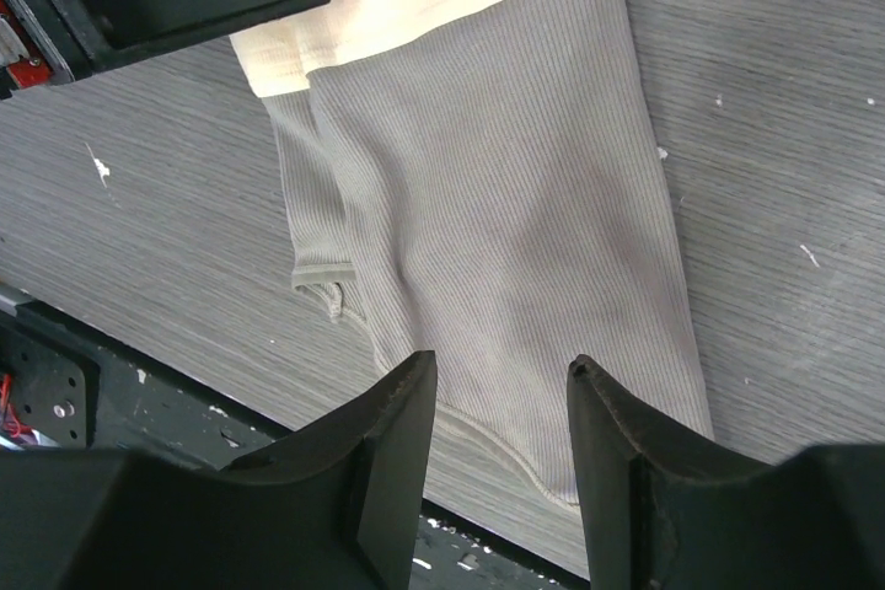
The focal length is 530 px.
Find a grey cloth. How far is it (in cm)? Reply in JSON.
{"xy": [481, 218], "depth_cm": 21.7}
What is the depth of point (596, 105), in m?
0.19
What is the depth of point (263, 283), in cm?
26.3
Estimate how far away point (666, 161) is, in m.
0.19
